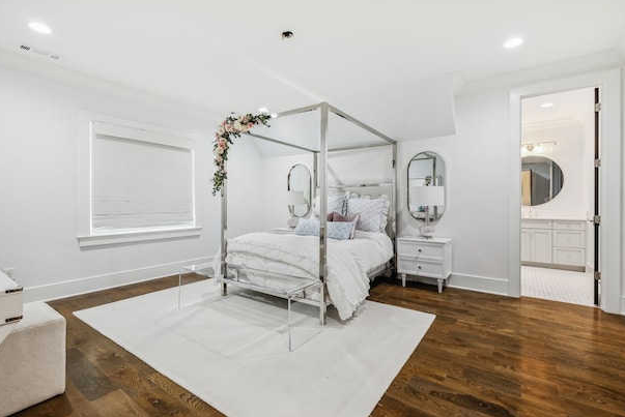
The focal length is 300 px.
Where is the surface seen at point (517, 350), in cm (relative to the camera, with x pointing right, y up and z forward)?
(162, -112, 234)

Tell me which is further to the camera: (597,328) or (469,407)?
(597,328)

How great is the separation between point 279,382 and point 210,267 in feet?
5.77

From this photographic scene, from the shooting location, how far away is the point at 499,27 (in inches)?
99.1

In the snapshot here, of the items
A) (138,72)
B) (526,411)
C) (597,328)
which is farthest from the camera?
(138,72)

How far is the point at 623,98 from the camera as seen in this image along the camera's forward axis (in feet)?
9.97

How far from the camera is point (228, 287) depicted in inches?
154

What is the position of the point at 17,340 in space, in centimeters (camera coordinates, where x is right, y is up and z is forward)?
(-165, -74, 165)

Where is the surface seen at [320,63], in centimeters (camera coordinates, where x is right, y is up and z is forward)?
(9, 155, 315)

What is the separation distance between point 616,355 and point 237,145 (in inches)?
220

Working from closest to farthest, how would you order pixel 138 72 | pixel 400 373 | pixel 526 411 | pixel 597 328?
pixel 526 411 < pixel 400 373 < pixel 597 328 < pixel 138 72

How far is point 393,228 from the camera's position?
4448 millimetres

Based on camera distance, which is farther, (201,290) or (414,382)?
(201,290)

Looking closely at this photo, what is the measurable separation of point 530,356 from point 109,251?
471 cm

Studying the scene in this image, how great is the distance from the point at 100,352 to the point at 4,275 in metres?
1.01

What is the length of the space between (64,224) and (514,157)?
549 cm

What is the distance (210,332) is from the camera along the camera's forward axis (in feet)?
8.63

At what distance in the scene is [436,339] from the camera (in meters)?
2.51

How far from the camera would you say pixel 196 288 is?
3.91m

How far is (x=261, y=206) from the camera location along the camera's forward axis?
246 inches

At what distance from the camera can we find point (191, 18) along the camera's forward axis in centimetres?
243

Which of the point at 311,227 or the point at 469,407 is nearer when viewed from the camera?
the point at 469,407

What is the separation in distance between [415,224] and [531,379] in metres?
2.59
